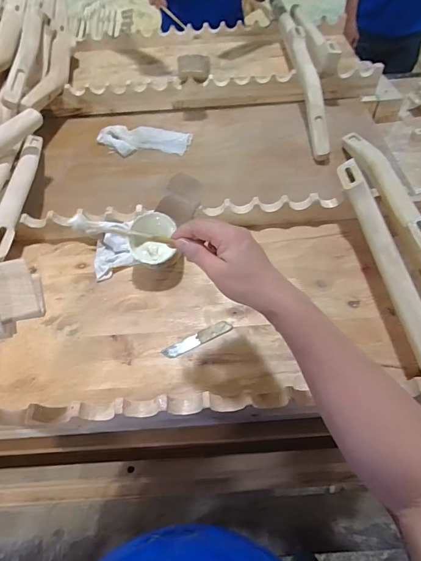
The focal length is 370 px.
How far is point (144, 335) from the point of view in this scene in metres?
0.525

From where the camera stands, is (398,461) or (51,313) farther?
(51,313)

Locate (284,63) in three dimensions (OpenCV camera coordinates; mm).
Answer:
(198, -582, 978)

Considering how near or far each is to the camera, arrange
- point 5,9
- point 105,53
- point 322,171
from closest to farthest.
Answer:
1. point 322,171
2. point 5,9
3. point 105,53

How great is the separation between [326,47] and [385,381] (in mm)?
800

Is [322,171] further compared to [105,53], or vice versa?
[105,53]

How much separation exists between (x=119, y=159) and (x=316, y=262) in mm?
510

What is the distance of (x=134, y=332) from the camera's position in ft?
1.735

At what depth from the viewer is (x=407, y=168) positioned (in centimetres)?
99.6

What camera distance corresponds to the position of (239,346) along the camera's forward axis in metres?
0.506

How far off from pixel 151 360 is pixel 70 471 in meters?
0.204

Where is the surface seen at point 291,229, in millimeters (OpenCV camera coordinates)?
(138, -87, 622)

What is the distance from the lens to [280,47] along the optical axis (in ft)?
3.367

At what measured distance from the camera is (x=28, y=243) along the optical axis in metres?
0.640

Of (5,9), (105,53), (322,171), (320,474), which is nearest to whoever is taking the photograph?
(320,474)

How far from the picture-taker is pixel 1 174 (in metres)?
0.629

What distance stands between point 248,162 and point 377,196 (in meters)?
0.290

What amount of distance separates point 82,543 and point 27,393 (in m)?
0.257

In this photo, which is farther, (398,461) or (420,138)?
(420,138)

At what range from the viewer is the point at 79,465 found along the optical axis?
52.0cm

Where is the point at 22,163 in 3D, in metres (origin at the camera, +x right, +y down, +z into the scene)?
(-0.343, -0.213, 0.666)

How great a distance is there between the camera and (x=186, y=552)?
0.332 meters

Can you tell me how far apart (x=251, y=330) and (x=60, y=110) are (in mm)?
762
